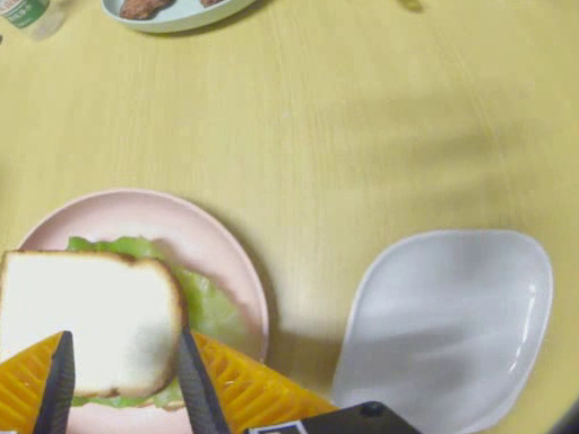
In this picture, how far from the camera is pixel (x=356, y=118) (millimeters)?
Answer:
253 millimetres
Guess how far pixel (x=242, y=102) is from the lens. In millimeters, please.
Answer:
270 millimetres
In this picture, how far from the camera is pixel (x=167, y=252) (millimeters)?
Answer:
229 millimetres
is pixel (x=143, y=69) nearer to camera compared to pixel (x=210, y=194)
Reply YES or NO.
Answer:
NO
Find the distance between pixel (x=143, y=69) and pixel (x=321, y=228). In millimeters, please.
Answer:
228 millimetres
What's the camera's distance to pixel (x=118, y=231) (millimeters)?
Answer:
237 millimetres
